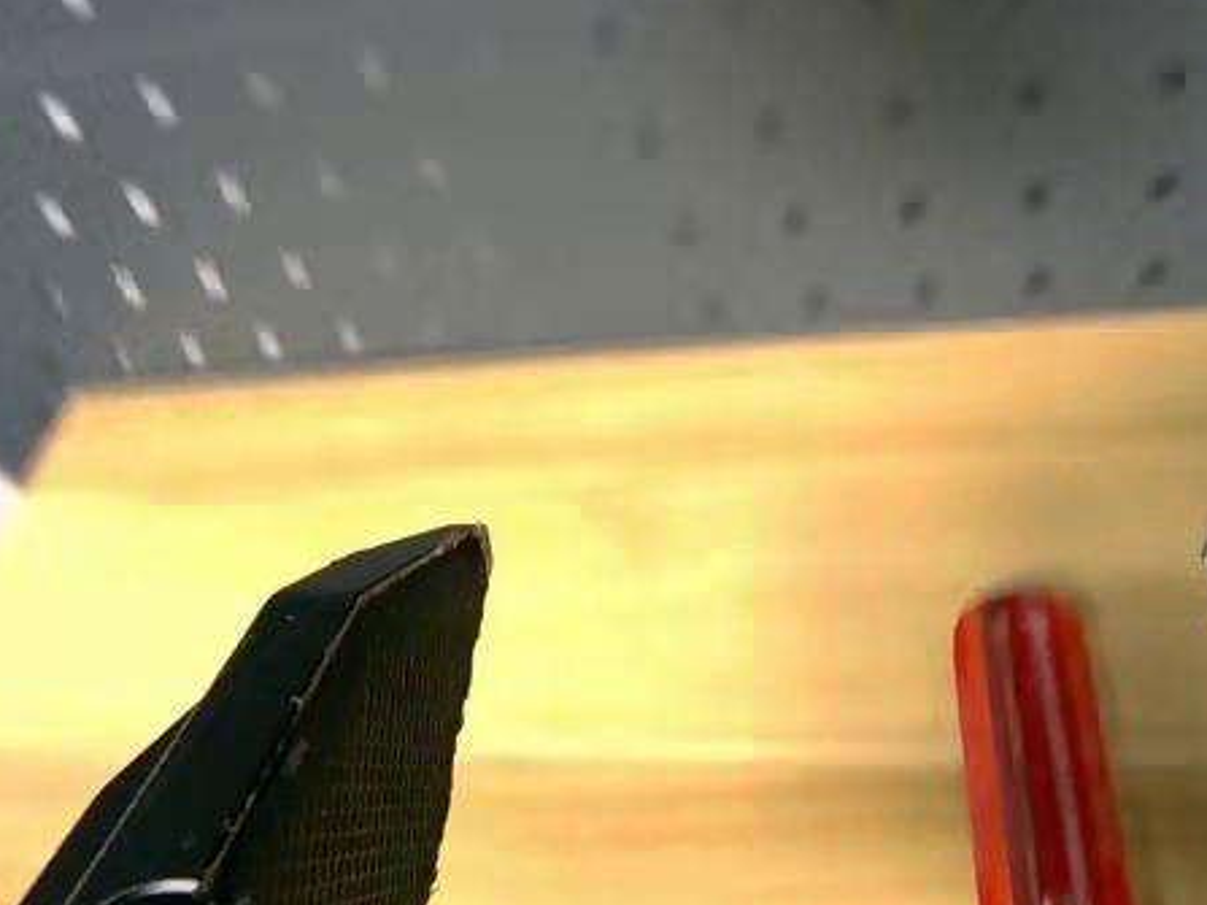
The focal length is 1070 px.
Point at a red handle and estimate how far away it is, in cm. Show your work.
Pixel: (1038, 817)
Endpoints: (974, 862), (1124, 844)
Size in the image = √((1124 − 974)² + (862 − 844)²) = 151 px
Physical size ≈ 2.5 cm
Distance from the camera = focal length × physical size ÷ size in the image = 1070 × 2.5 ÷ 151 = 17.7 cm
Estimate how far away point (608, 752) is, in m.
0.21
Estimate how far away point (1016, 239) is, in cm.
24.0
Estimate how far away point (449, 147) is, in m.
0.24
